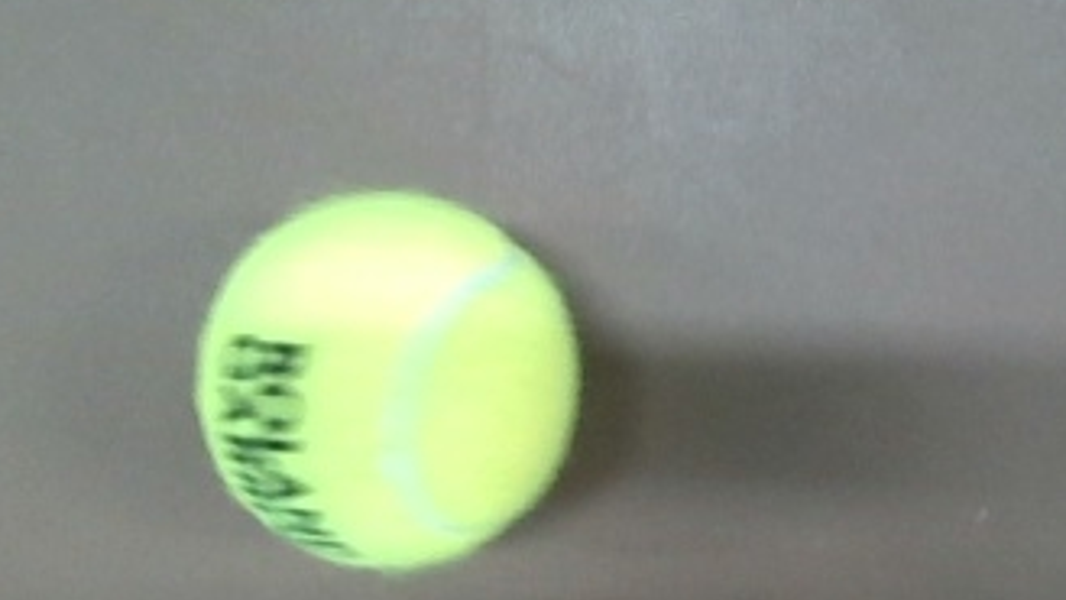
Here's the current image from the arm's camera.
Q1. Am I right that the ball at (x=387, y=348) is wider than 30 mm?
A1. yes

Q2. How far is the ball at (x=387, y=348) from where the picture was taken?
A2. It's about 211 mm away.

